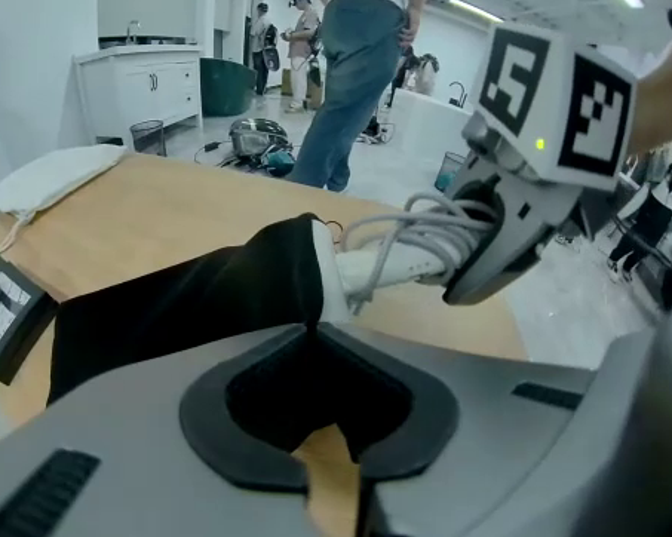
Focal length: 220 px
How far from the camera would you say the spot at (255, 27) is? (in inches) Approximately 83.1 in
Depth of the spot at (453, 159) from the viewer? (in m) Approximately 1.398 m
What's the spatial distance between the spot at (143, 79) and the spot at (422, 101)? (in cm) Approximately 226.7 cm
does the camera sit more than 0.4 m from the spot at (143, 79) Yep
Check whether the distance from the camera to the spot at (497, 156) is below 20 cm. Yep
